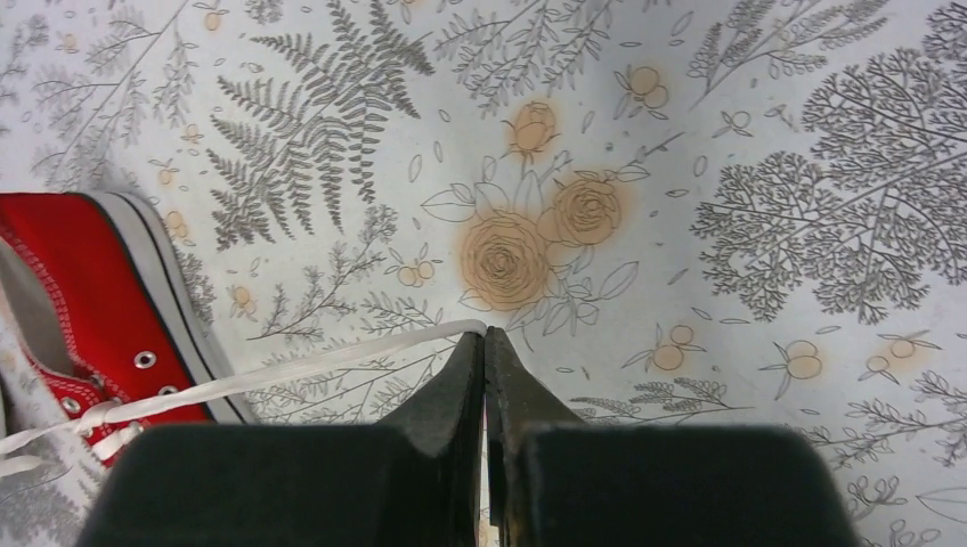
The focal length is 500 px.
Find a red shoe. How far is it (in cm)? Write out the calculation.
Pixel: (112, 341)
Endpoints: (50, 194), (143, 398)
Apparent size = √((143 − 50)² + (398 − 194)²) = 224 px
Physical size ≈ 11.5 cm
Distance from the camera = focal length × physical size / apparent size = 500 × 11.5 / 224 = 25.7 cm
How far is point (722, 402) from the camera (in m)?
0.194
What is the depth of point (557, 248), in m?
0.205
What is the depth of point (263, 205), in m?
0.253
